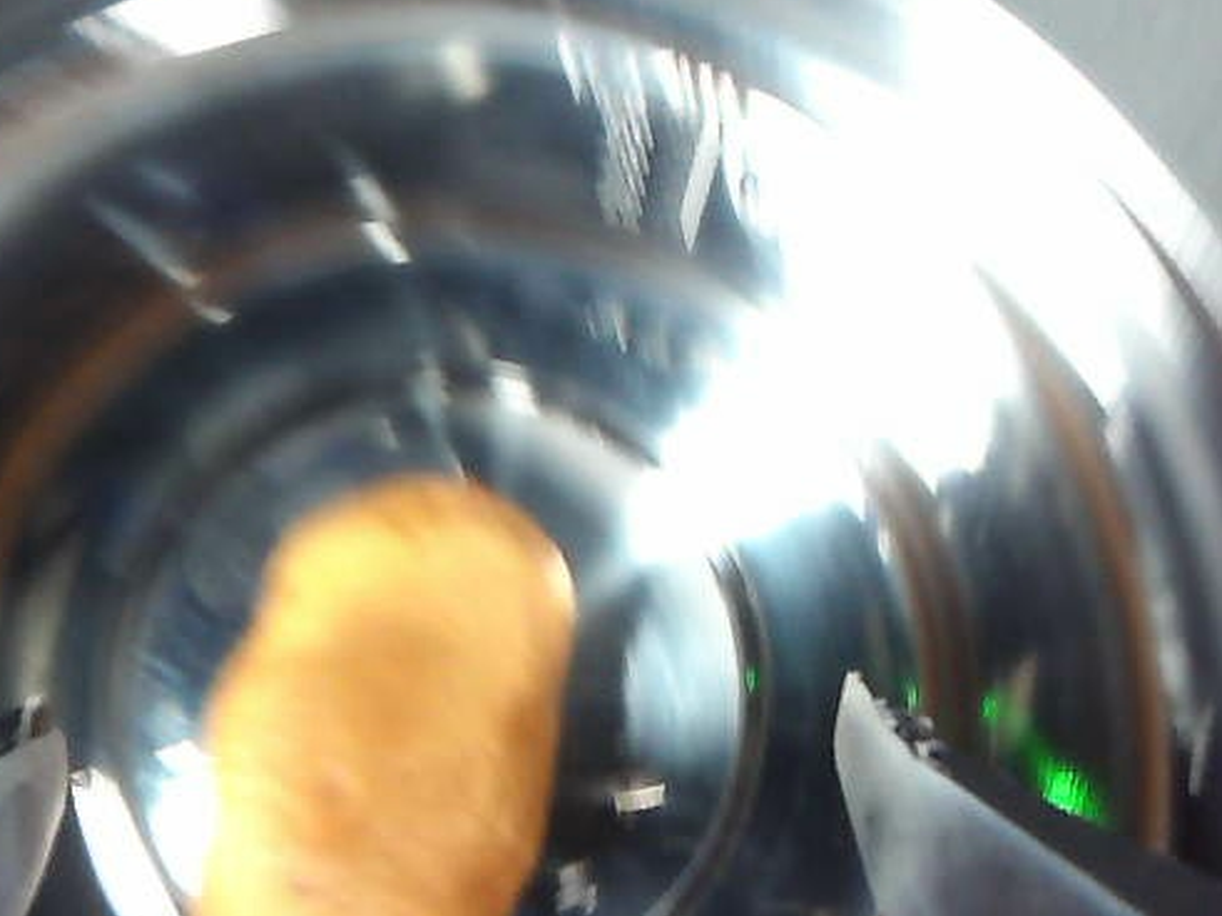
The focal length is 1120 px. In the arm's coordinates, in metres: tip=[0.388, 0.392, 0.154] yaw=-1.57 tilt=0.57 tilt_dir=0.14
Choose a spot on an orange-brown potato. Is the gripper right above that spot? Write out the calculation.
Orange-brown potato: pixel (387, 698)
Spot straight below the gripper: (472, 730)
Gap right in the image: about -0.012 m
Gap up in the image: about 0.004 m
Image right, in the arm's axes = (cos(yaw), sin(yaw)) = (cos(-1.57), sin(-1.57)) = (0.001, -1.000)
Image up, in the arm's axes = (-sin(yaw), cos(yaw)) = (1.000, 0.001)
Move = gap right * image right + gap up * image up = -0.012 * (0.001, -1.000) + 0.004 * (1.000, 0.001) = (0.004, 0.012) m
Goal = tip + move = (0.388, 0.392) + (0.004, 0.012) = (0.392, 0.404) m
Distance to move = sqrt(0.004^2 + 0.012^2) = 0.013 m
Lined up (within 0.02 m)? 0.013 < 0.02, so yes
